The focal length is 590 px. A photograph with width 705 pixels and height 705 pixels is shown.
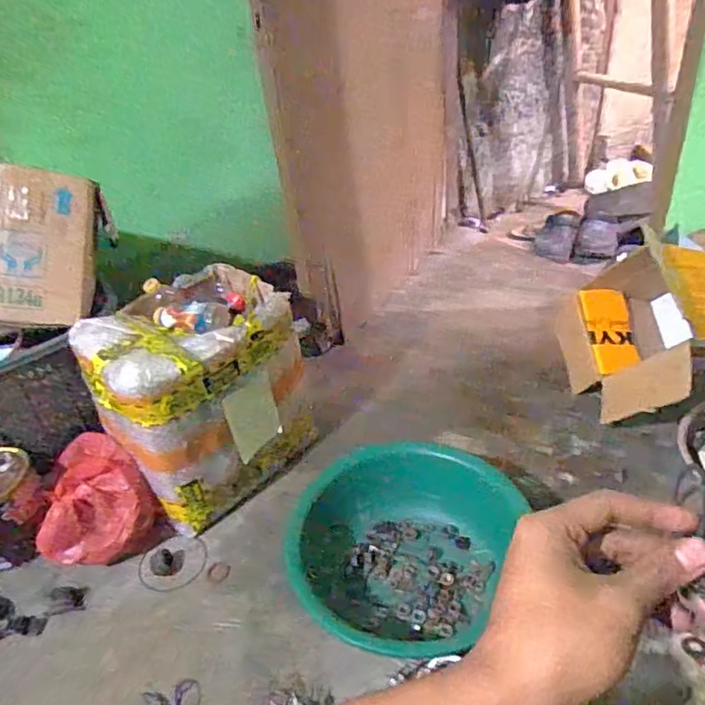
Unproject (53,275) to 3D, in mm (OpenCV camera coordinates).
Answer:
(-517, -133, 1021)

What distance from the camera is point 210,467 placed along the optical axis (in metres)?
1.00

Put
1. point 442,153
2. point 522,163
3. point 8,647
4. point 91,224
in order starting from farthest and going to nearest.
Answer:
point 522,163 > point 442,153 > point 91,224 > point 8,647

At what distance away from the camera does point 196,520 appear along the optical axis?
102.7 centimetres

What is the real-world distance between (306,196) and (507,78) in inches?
38.45

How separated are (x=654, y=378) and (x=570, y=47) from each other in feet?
4.37

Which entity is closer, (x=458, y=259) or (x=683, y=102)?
(x=683, y=102)

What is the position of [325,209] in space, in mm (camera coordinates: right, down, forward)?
(-61, -320, 1322)

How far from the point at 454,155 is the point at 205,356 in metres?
1.19

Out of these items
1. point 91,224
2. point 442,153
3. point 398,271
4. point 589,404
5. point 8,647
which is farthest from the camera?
point 442,153

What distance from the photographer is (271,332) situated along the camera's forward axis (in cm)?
99.6

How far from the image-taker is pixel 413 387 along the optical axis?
4.253 feet

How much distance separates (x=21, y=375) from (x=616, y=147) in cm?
204.3

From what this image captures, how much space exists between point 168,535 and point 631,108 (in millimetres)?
2210

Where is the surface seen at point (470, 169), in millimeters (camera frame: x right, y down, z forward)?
(383, -596, 1922)

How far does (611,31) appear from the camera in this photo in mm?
1976

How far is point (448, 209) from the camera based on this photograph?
1.83m

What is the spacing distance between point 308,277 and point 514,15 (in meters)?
1.09

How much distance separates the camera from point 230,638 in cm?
93.5

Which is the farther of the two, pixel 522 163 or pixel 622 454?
pixel 522 163

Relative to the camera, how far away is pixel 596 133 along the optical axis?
2149mm

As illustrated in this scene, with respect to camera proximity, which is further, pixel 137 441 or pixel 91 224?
pixel 91 224

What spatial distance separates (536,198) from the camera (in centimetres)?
212.5
